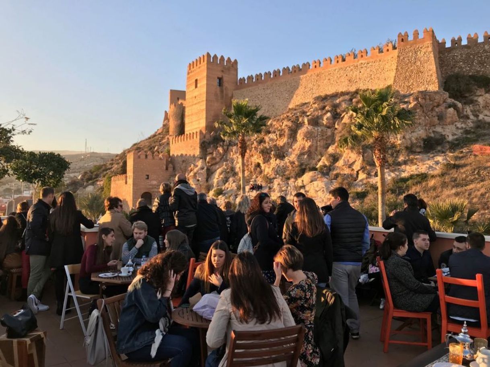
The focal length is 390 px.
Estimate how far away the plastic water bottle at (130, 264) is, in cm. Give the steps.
Endpoints: (128, 259), (133, 271)
True size ≈ 15.7 cm
Size in pixels = √((133 − 128)² + (271 − 259)²) = 13 px
Depth = focal length × true size ÷ size in pixels = 390 × 15.7 ÷ 13 = 471.0 cm
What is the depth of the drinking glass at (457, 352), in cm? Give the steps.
Endpoints: (456, 342), (456, 364)
True size ≈ 13.6 cm
Size in pixels = 364 − 342 = 22 px
Depth = focal length × true size ÷ size in pixels = 390 × 13.6 ÷ 22 = 241.1 cm
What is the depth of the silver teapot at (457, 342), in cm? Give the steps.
Endpoints: (464, 321), (470, 360)
True size ≈ 26.4 cm
Size in pixels = √((470 − 464)² + (360 − 321)²) = 39 px
Depth = focal length × true size ÷ size in pixels = 390 × 26.4 ÷ 39 = 264.0 cm
